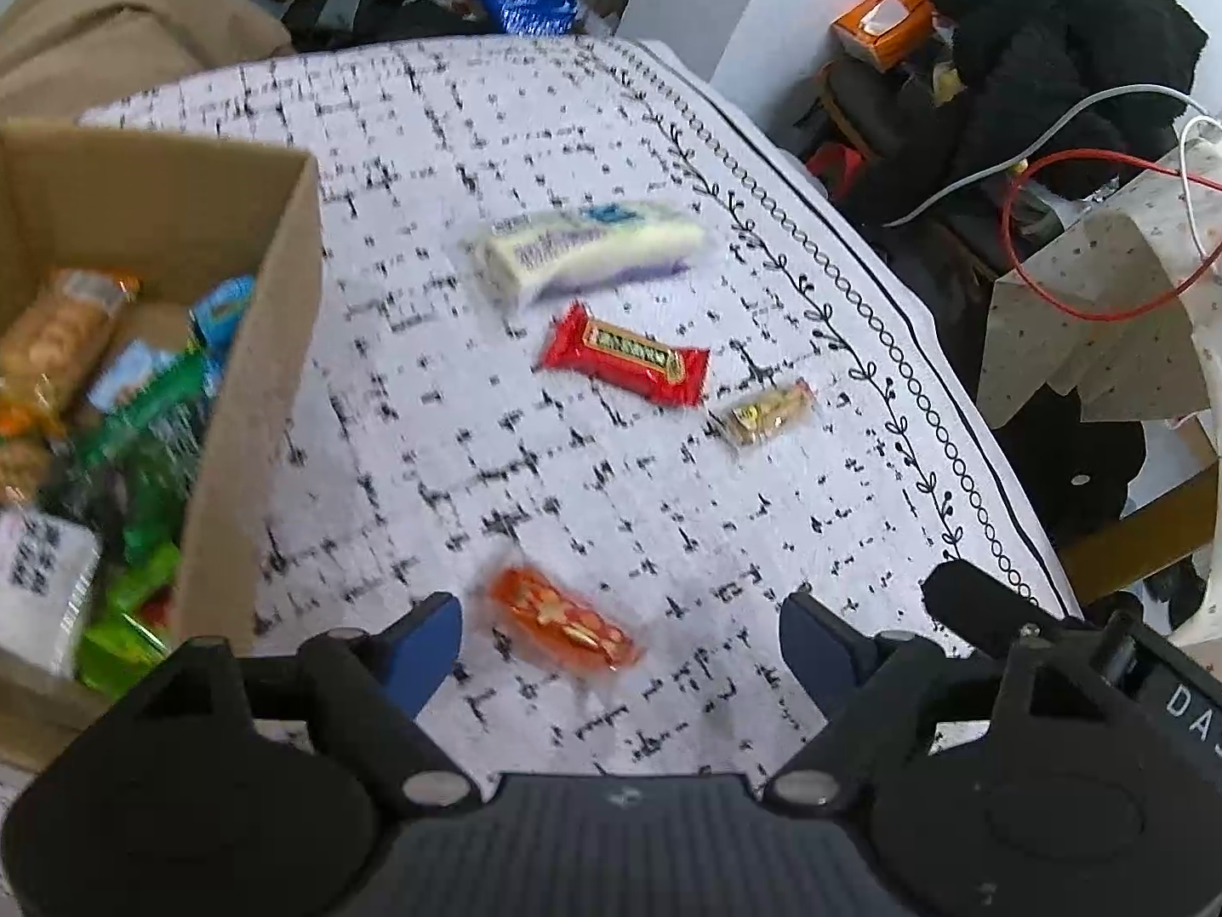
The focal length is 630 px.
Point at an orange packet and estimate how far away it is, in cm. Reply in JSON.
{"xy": [563, 621], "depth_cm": 20.5}
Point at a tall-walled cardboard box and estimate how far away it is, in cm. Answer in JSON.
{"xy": [263, 358], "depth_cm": 16.9}
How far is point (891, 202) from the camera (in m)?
0.685
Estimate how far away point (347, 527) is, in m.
0.221
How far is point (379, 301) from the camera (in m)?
0.270
